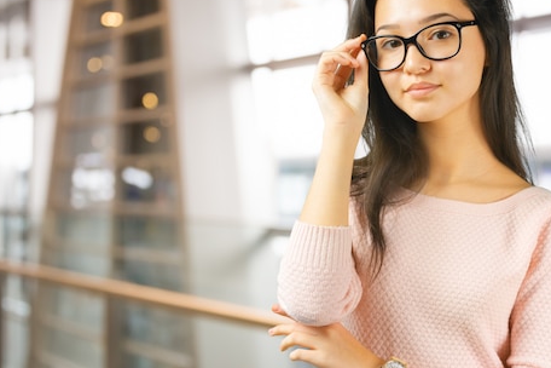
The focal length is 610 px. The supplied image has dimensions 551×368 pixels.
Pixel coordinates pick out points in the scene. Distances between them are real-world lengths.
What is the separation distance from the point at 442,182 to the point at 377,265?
0.51 feet

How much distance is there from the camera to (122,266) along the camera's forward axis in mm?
4421

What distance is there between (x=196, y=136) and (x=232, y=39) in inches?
25.9

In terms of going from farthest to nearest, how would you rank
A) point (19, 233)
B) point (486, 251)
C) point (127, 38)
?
point (19, 233) → point (127, 38) → point (486, 251)

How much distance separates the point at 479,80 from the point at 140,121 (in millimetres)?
3673

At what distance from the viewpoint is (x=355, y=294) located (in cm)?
81

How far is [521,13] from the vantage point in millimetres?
2556

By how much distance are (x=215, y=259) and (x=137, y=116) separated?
116cm

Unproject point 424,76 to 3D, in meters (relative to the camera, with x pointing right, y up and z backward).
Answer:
(0.19, 0.14, -0.80)

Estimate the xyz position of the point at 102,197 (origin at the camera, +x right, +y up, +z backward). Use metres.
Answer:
(-1.29, -0.10, -4.51)

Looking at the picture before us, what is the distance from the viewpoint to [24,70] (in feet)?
17.9

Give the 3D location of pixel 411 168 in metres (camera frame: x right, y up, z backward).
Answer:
(0.20, 0.02, -0.88)

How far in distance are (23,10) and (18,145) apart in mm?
1321

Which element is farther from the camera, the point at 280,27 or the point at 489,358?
the point at 280,27

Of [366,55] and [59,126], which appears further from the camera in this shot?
[59,126]

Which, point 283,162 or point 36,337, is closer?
point 283,162

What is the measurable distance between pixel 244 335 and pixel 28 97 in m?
3.09

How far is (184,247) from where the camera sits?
154 inches

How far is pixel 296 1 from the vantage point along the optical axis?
11.9 feet

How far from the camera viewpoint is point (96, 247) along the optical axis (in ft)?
14.9

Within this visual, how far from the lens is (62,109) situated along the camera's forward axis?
14.7 ft

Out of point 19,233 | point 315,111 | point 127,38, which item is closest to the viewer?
point 315,111

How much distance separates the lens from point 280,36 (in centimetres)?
358
